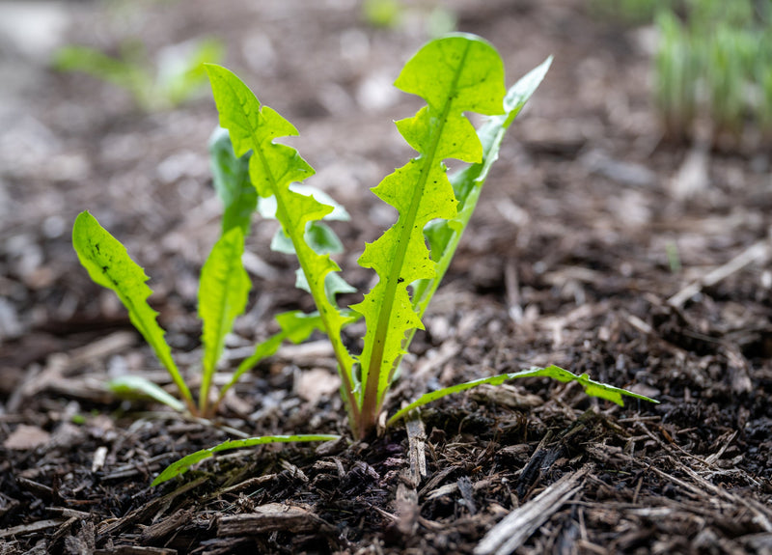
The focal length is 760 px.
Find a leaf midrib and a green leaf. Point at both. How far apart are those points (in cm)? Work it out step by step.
Leaf midrib: pixel (402, 243), depth ≈ 22.8 cm
Green leaf: pixel (424, 191), depth ≈ 22.3 cm
Gap across the image ≈ 1.6 cm
Depth gap = 22.8 - 22.3 = 0.5 cm
Straight-line distance = √(gap across the image² + depth gap²) = √(1.6² + 0.5²) = 1.7 cm
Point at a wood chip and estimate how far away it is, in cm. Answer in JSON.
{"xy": [273, 521], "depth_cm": 21.8}
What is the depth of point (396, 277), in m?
0.231
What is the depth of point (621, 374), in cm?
26.8
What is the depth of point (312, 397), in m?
0.294
